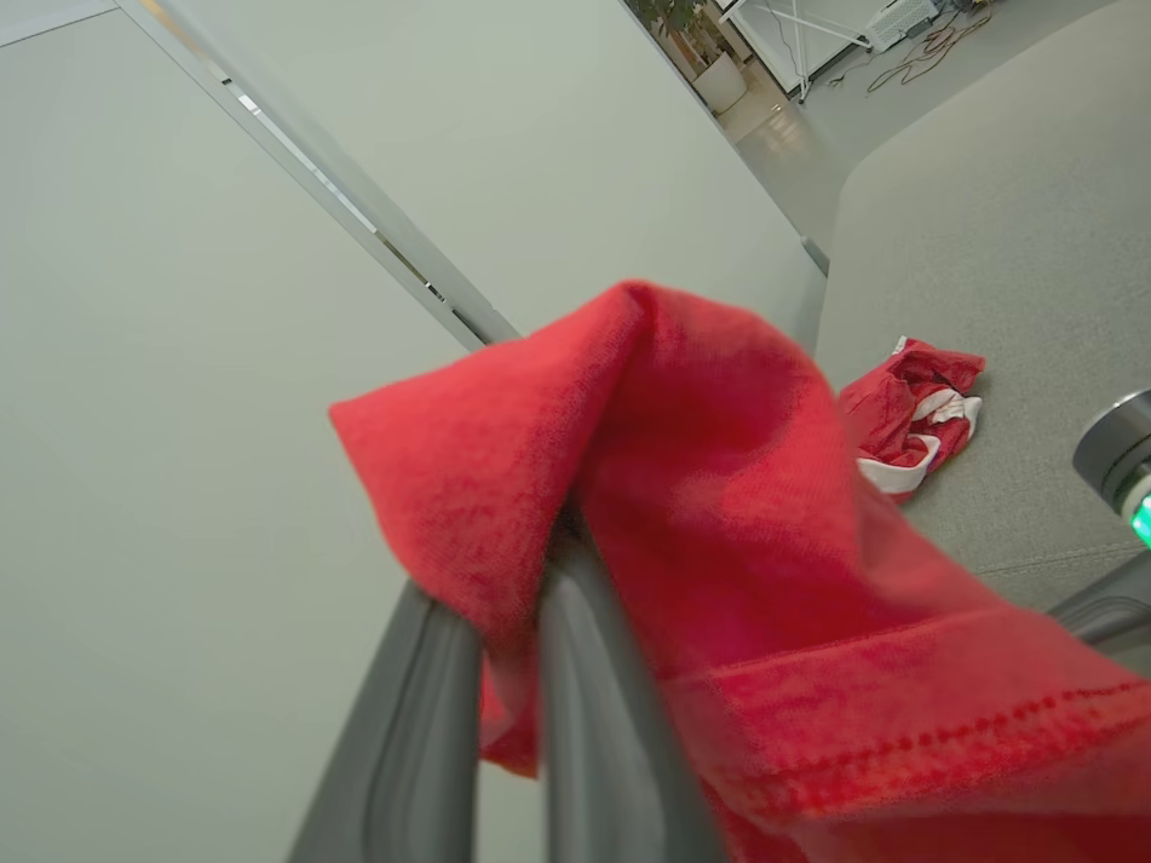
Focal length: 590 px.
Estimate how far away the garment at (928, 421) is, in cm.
50.3
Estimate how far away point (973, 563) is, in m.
0.455
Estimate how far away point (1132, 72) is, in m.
0.690
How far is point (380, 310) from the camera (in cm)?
69.3
